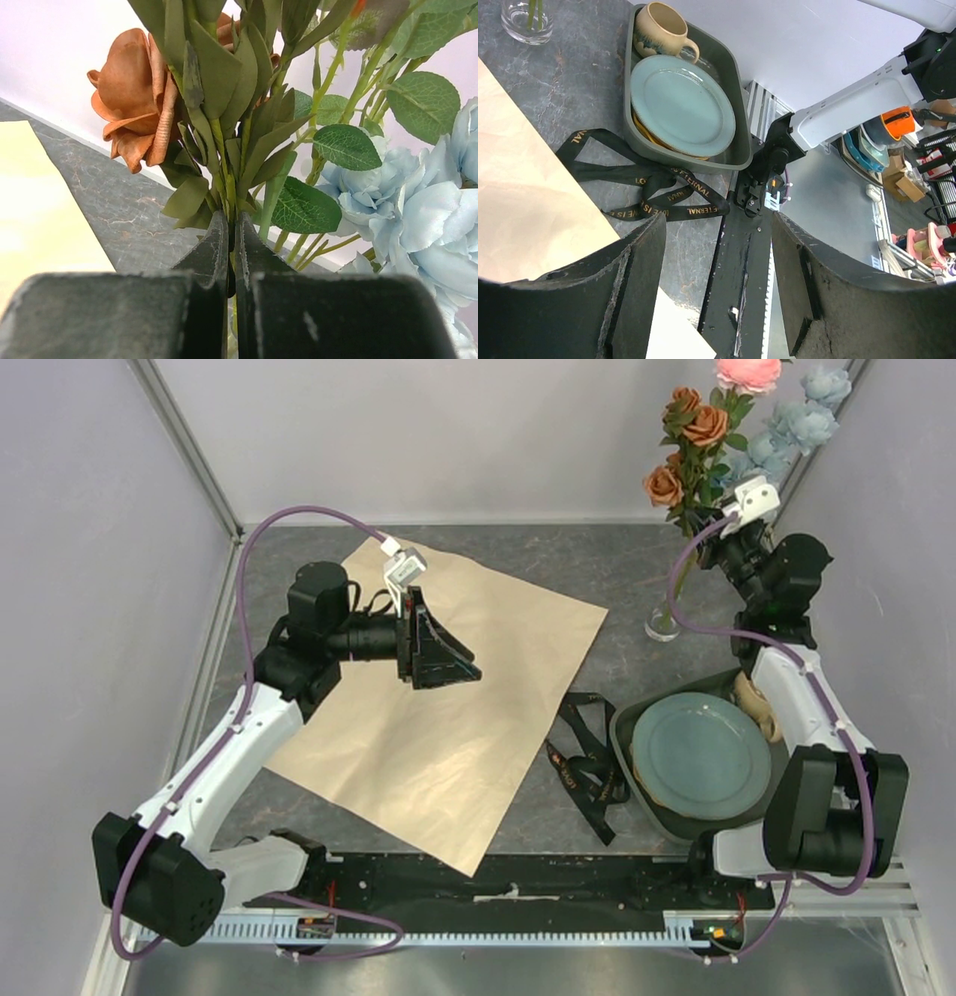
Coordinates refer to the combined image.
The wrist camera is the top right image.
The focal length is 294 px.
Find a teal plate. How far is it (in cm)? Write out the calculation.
Location: (680, 105)
Edges: (634, 67), (730, 144)
Span in pixels = sqrt((730 - 634)^2 + (144 - 67)^2) = 123 px
Real span ≈ 21.9 cm
Distance = focal length * real span / span in pixels = 294 * 21.9 / 123 = 52.3 cm
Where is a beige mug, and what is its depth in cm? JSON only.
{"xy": [659, 28], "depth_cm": 52.9}
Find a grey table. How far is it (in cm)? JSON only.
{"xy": [568, 90], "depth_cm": 47.0}
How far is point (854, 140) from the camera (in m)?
0.888
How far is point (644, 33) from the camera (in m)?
0.540
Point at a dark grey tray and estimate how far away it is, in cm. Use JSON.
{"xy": [738, 127], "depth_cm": 61.2}
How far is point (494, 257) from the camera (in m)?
0.325
